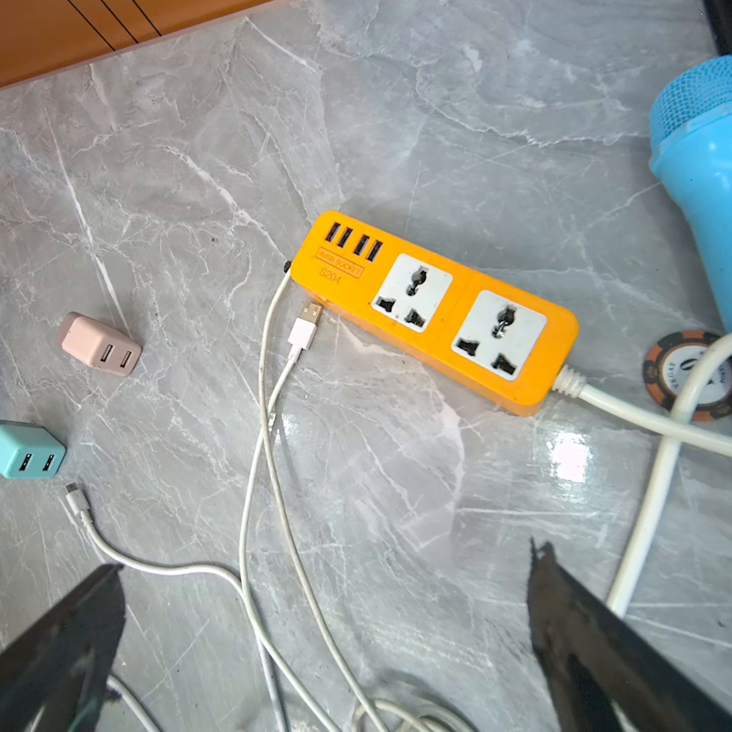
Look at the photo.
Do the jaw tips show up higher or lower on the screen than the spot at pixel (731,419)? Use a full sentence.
The jaw tips are lower in the photo.
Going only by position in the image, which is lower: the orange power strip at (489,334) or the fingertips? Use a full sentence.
The fingertips are lower in the image.
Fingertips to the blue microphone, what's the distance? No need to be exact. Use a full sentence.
The blue microphone is located 237mm from the end effector's fingertips.
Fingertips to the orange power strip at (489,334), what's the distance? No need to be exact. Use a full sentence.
The orange power strip is located 151mm from the end effector's fingertips.
